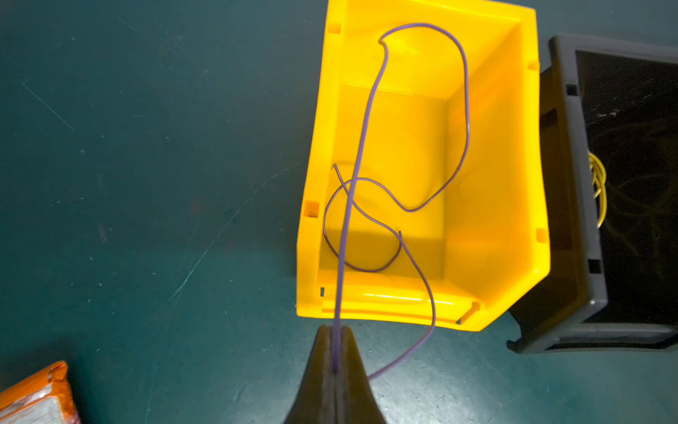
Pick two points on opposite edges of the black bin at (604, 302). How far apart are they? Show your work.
Physical size ≈ 18.2 cm
Edges: (592, 37), (592, 348)
Apparent size = 348 − 37 = 311 px
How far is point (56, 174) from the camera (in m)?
0.170
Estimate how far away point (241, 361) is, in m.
0.164
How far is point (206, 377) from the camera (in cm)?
16.0
